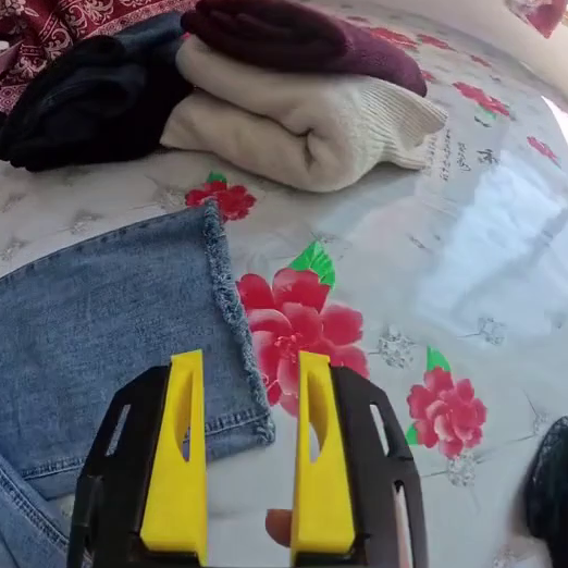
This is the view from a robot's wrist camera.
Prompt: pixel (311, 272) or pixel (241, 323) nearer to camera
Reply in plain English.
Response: Between pixel (311, 272) and pixel (241, 323), the one that comes first in depth is pixel (241, 323).

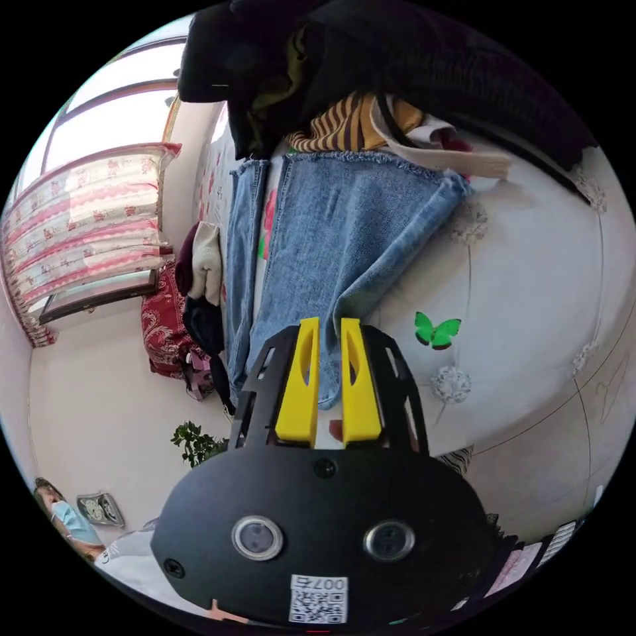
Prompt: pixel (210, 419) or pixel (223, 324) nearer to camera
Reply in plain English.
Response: Between pixel (210, 419) and pixel (223, 324), the one that comes first in depth is pixel (223, 324).

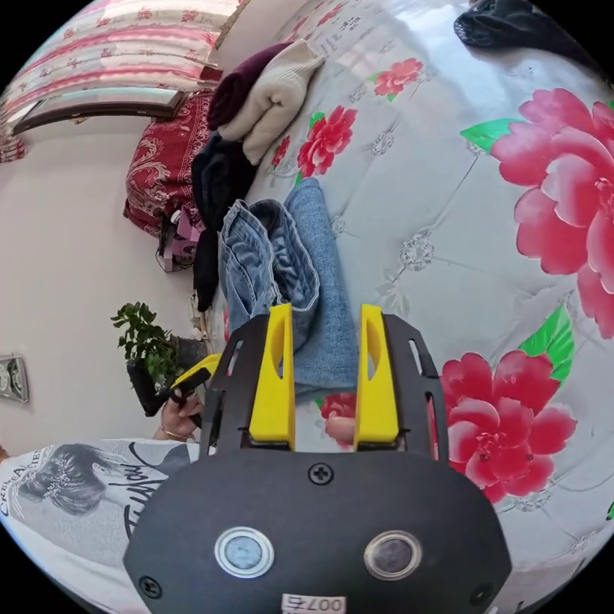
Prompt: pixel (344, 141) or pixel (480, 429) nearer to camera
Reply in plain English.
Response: Between pixel (344, 141) and pixel (480, 429), the one that comes first in depth is pixel (480, 429).

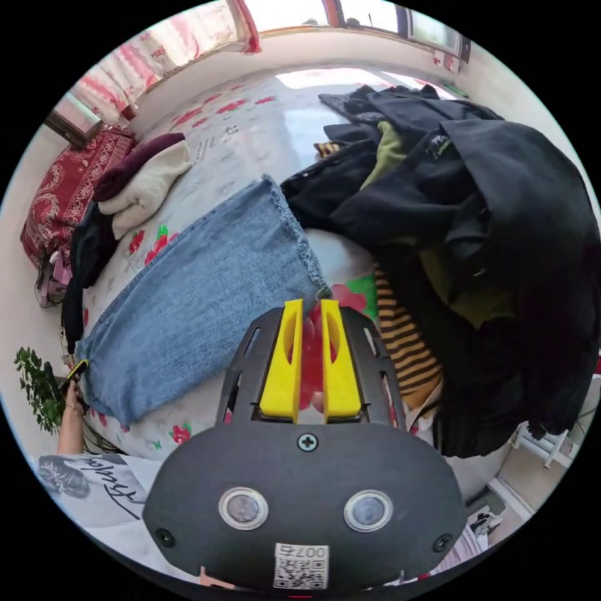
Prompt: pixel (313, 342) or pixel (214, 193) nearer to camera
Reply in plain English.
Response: Between pixel (313, 342) and pixel (214, 193), the one that comes first in depth is pixel (313, 342).

